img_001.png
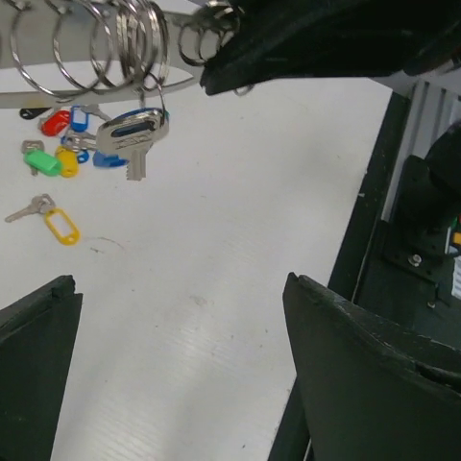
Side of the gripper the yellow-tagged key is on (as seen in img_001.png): left
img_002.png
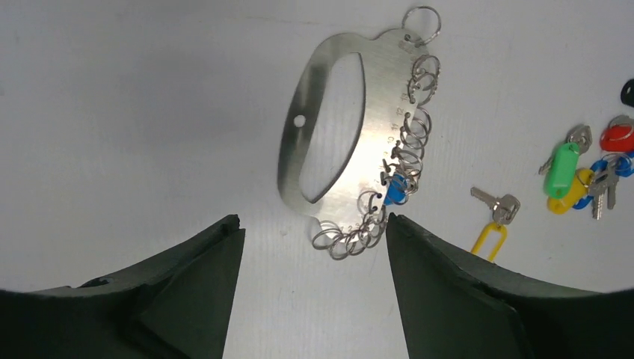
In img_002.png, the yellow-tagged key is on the right.
